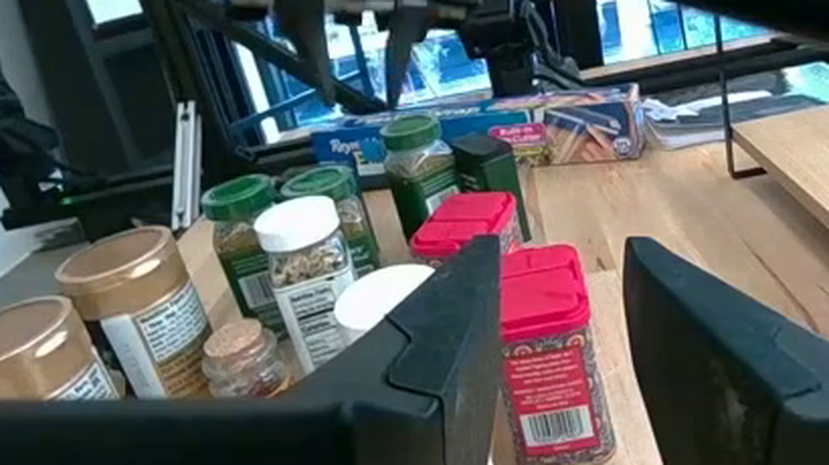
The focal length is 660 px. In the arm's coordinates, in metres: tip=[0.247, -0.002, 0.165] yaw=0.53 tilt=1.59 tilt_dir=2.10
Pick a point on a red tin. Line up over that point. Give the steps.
Red tin: at (542, 334)
Where the gripper would land: below the picture
Error right in the picture ≈ -0.014 m
Error up in the picture ≈ 0.131 m
Picture right, in the arm's axes = (cos(yaw), sin(yaw)) = (cos(0.53), sin(0.53)) = (0.863, 0.506)
Picture up, in the arm's axes = (-sin(yaw), cos(yaw)) = (-0.506, 0.863)
Move = error right × picture right + error up × picture up = -0.014 × (0.863, 0.506) + 0.131 × (-0.506, 0.863) = (-0.078, 0.106) m
New position = tip + move = (0.247, -0.002) + (-0.078, 0.106) = (0.169, 0.104) m
Length of the move = √((-0.078)² + 0.106²) = 0.132 m
Lined up already (within 0.02 m)? 0.132 ≥ 0.02, so no
